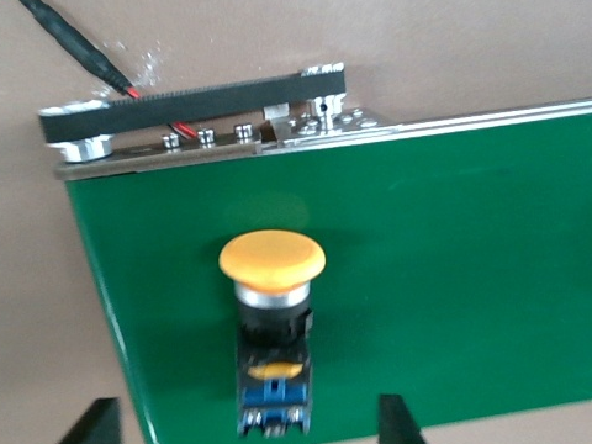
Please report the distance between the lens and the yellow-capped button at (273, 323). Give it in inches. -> 7.3 in
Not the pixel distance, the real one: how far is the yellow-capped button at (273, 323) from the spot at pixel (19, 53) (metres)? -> 0.175 m
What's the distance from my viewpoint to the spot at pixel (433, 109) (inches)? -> 10.1 in
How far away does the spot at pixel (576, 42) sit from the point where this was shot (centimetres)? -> 25.2 cm
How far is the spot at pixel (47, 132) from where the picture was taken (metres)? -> 0.175 m
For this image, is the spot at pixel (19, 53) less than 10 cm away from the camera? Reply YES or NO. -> NO
